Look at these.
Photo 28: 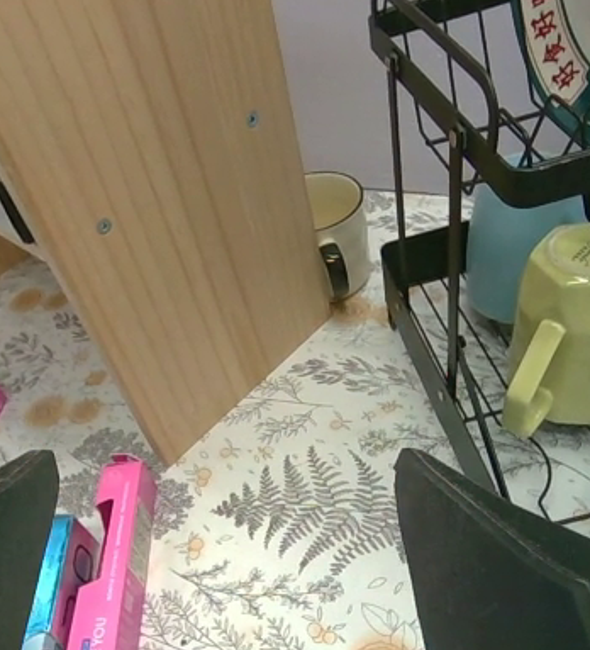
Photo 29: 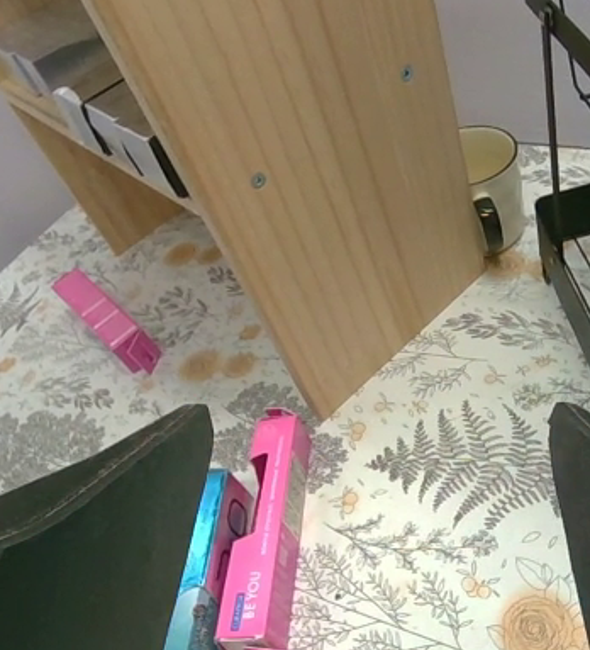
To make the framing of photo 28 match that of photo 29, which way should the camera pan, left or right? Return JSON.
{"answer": "left"}
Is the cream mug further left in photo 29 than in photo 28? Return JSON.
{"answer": "no"}
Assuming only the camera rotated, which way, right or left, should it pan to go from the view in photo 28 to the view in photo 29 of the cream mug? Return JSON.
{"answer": "left"}
